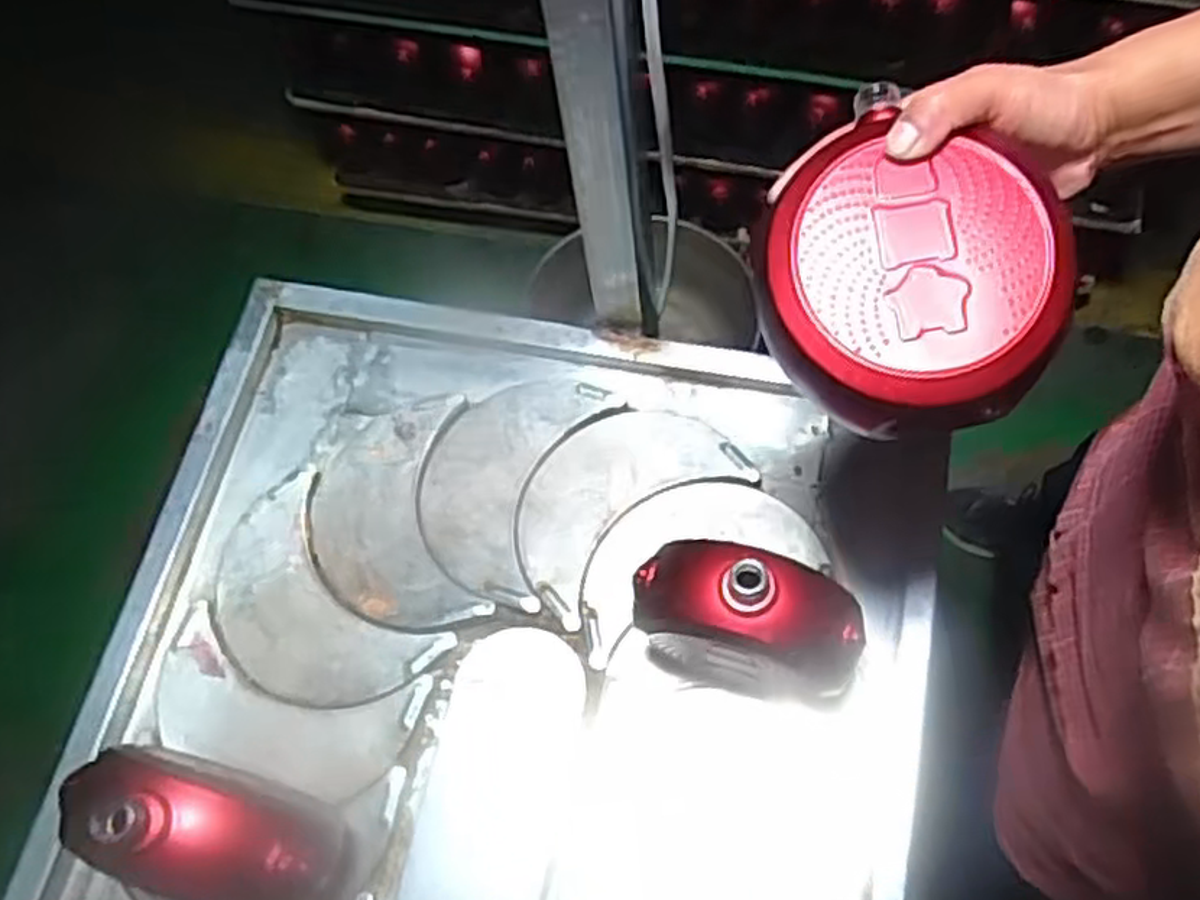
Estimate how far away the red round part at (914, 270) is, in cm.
43.0
